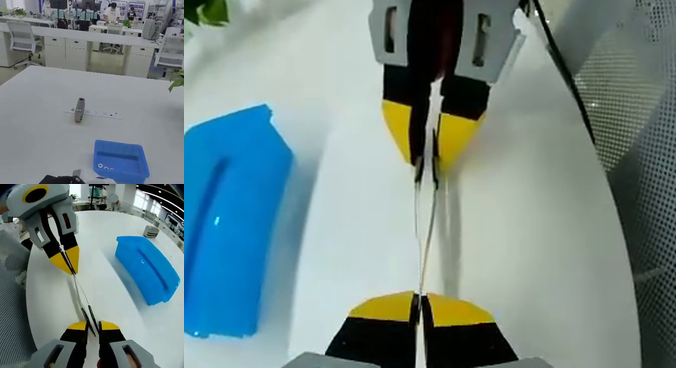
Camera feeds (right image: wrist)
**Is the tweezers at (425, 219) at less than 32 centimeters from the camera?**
Yes.

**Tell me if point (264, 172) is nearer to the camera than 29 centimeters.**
Yes.

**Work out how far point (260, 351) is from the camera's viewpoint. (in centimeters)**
13.3

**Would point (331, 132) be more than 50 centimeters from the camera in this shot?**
No.

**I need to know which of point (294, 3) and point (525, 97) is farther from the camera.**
point (294, 3)

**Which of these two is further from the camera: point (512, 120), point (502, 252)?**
point (512, 120)

